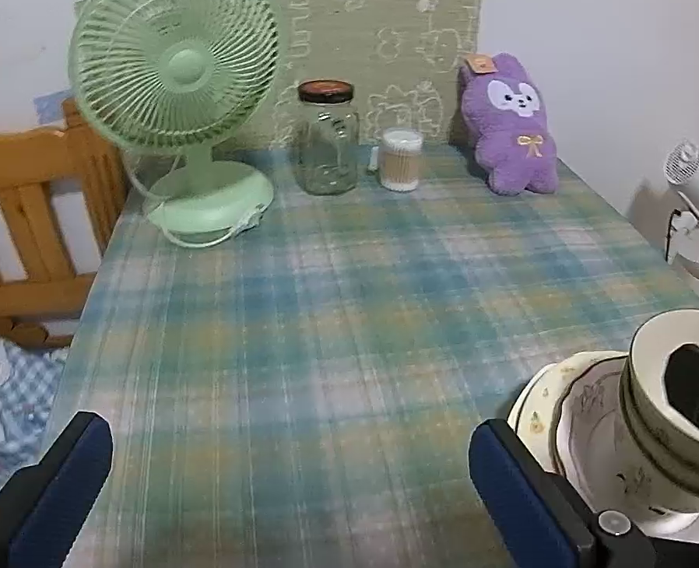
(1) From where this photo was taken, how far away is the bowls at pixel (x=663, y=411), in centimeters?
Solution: Looks like 20cm.
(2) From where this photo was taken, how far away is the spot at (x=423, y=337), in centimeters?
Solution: Looks like 42cm.
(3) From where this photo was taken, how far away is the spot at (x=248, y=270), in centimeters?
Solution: Looks like 49cm.
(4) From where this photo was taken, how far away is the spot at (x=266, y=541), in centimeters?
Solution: Looks like 27cm.
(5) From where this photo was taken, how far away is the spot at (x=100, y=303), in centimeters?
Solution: Looks like 44cm.
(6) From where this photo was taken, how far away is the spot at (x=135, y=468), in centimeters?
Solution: Looks like 30cm.
